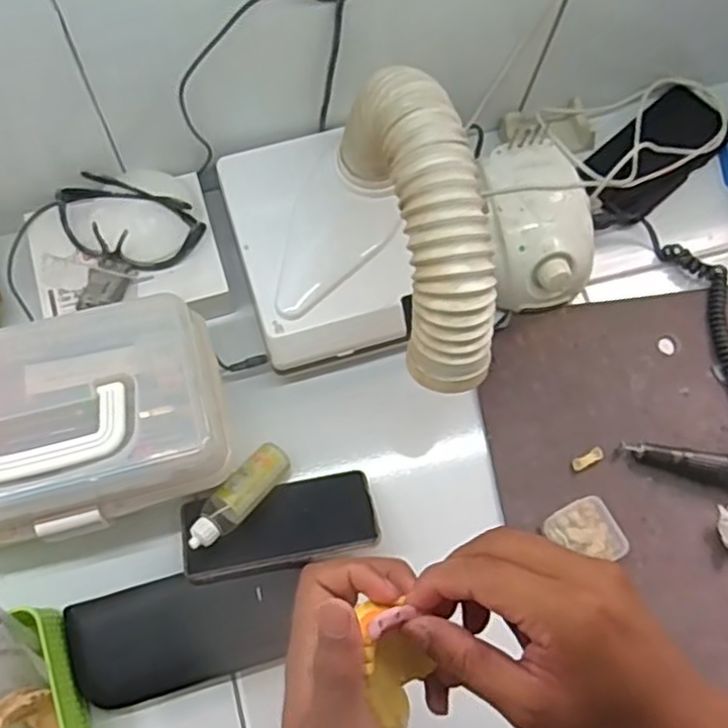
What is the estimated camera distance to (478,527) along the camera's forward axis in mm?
586

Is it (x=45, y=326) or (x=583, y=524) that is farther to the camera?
(x=583, y=524)

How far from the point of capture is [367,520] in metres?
0.570

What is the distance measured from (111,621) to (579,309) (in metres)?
0.500

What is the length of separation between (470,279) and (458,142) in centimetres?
9.1

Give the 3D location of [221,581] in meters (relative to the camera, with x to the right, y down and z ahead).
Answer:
(-0.115, 0.176, 0.543)

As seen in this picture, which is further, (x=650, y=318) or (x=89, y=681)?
(x=650, y=318)

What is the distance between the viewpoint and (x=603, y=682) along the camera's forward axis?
0.270m

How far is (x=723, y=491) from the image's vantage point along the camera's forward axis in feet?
2.011

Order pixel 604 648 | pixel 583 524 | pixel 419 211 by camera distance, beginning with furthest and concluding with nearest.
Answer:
1. pixel 583 524
2. pixel 419 211
3. pixel 604 648

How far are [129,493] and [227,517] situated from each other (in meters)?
0.086

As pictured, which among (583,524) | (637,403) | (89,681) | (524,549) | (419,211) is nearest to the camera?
(524,549)

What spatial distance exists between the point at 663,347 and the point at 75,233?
55.9 centimetres

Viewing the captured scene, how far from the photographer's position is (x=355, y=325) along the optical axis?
0.586 m

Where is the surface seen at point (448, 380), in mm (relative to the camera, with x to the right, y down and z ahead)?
(62, 12, 512)

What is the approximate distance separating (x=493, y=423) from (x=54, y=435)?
0.374m

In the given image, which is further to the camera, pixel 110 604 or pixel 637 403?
pixel 637 403

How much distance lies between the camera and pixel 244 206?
2.050ft

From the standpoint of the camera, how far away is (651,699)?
27.2 centimetres

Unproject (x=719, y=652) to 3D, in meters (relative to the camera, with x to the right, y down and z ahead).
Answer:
(0.292, 0.239, 0.577)

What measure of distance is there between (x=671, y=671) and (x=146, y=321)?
1.349ft

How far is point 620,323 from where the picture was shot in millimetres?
675

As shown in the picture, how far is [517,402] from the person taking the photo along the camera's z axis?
63.8 centimetres
